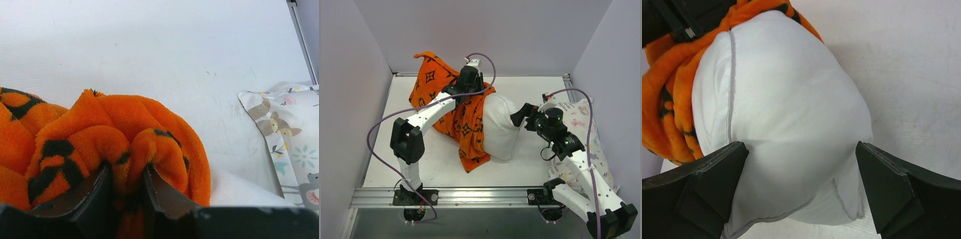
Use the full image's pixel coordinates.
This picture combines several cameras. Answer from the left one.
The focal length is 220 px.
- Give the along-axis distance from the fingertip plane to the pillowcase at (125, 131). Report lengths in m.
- 0.013 m
